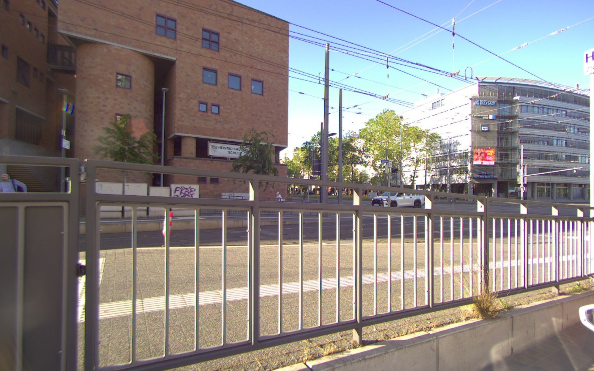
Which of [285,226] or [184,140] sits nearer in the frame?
[285,226]

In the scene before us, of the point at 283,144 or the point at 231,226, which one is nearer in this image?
the point at 231,226

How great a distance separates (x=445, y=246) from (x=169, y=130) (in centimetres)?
2823

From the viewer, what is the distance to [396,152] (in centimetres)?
6383

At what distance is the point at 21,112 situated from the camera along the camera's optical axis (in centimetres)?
2959

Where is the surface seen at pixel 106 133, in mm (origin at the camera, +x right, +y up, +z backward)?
(-15810, 4314, -25015)

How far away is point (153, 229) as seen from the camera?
401 inches

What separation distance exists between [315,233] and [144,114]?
23931mm

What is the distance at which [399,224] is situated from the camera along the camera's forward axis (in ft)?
41.6

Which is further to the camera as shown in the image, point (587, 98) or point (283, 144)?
point (283, 144)

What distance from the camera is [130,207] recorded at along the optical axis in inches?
485

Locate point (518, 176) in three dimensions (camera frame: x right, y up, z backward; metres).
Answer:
(45.48, 2.15, -63.23)

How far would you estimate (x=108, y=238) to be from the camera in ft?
26.6

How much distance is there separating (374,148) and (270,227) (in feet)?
205

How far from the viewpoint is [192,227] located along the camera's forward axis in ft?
35.6

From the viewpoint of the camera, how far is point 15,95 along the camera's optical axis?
1052 inches

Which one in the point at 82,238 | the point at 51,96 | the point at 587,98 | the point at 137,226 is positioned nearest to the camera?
the point at 587,98

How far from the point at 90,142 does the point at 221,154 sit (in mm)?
10826

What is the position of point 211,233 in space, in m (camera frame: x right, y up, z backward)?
(-2.70, -1.37, -9.35)

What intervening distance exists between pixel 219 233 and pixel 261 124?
24.8 metres

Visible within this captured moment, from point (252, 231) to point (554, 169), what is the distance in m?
83.8

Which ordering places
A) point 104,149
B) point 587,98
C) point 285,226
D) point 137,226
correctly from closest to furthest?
point 587,98 < point 137,226 < point 285,226 < point 104,149

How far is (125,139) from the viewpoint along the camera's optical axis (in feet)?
68.7
